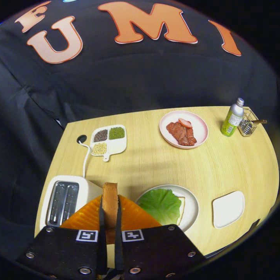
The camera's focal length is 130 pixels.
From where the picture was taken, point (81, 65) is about 517 mm away.
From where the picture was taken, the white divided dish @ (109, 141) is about 521 mm away.
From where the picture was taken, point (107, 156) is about 472 mm away.
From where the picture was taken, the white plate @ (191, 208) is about 299 mm away.
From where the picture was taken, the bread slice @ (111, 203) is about 103 mm away.
